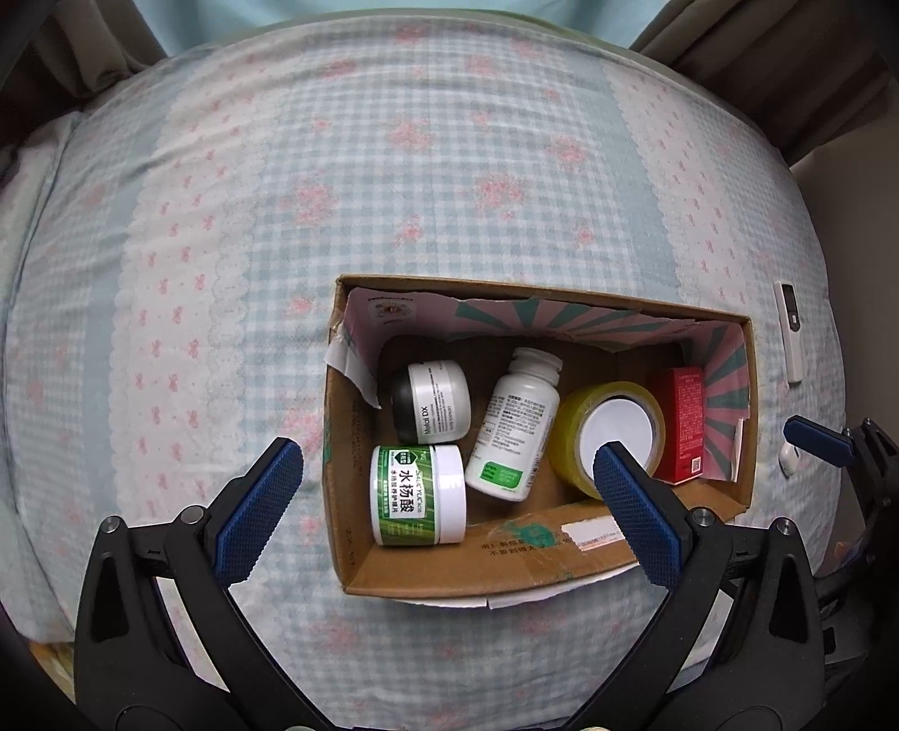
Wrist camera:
**Question:** Which way should the camera pan to push the red carton at <683, 422> out of the frame as quickly as possible: left or right?
**Answer:** Left

**Question:** Approaching the yellow tape roll to sweep it over to the green-labelled white jar: come at it from the right or left, in camera terms?
**Answer:** Right

**Question:** If a robot mixed up left and right and fetched what it thought was the left one of the green-labelled white jar and the yellow tape roll in this image, which would it bring, the green-labelled white jar or the yellow tape roll?
**Answer:** The yellow tape roll

